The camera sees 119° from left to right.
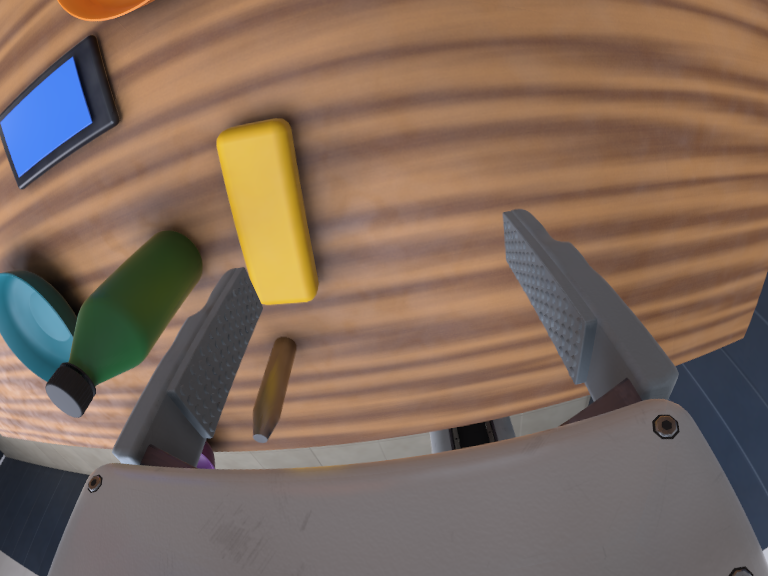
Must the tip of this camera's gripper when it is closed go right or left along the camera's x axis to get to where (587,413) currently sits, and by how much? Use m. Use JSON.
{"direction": "right", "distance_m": 0.042}

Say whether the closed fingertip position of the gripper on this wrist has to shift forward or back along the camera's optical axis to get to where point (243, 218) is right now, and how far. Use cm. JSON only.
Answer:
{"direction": "forward", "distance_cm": 11.3}

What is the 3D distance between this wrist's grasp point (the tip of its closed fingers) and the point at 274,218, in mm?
143

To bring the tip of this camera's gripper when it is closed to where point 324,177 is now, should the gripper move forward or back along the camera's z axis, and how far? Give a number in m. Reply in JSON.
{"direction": "forward", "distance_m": 0.129}

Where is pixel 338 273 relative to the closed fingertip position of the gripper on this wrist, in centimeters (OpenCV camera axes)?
(-3.6, -0.3, 17.4)

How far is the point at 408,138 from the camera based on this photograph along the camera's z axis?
260mm

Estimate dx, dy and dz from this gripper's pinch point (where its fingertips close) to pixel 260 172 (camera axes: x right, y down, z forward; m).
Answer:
(-0.083, -0.071, 0.095)

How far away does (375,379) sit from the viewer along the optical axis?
1.278 feet

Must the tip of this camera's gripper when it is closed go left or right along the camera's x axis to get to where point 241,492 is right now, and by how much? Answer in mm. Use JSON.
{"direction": "left", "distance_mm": 17}

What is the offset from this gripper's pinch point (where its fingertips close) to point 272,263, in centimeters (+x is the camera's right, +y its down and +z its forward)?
(-8.3, -0.9, 13.4)

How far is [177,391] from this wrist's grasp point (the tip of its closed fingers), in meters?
0.087

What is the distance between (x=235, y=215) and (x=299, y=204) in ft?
0.163

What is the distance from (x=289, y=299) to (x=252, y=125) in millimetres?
141

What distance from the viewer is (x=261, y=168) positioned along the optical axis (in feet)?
0.787

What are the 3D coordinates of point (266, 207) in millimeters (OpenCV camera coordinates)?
(-85, -58, 255)

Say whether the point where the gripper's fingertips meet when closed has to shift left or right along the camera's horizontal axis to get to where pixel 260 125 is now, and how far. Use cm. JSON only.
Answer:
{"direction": "left", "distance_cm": 8.1}

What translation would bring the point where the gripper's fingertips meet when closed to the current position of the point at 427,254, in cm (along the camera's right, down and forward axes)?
(4.1, -1.8, 16.6)

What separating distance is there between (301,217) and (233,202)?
0.053 metres

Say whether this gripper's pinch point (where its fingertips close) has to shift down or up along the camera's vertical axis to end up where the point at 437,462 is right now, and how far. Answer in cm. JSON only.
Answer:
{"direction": "down", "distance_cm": 3.3}

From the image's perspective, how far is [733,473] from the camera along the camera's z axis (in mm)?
638
